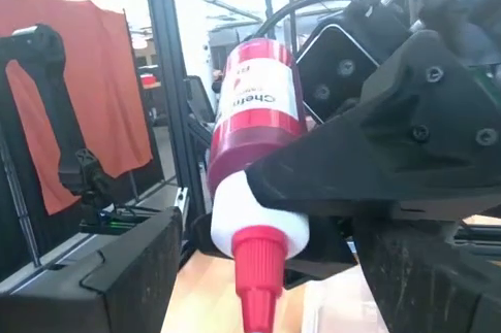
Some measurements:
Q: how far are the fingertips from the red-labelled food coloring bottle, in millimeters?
roughly 23 mm
